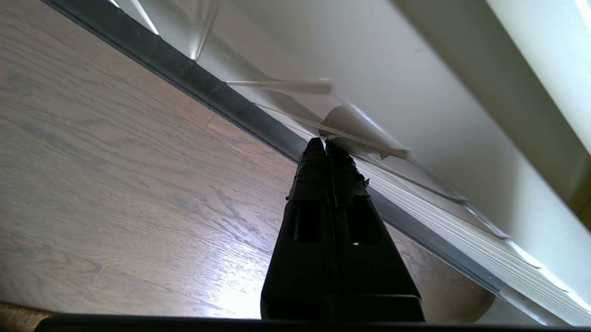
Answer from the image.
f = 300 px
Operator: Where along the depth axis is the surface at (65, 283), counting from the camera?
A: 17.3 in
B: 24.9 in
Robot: A
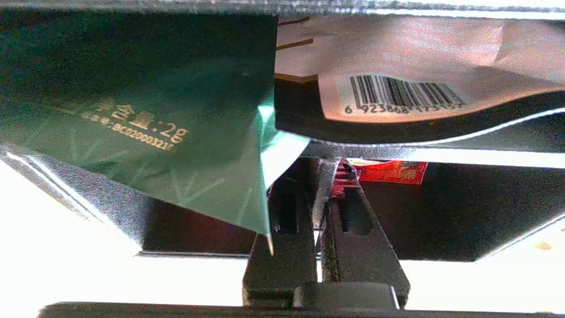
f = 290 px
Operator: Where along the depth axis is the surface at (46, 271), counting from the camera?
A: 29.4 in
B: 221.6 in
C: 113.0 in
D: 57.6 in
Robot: A
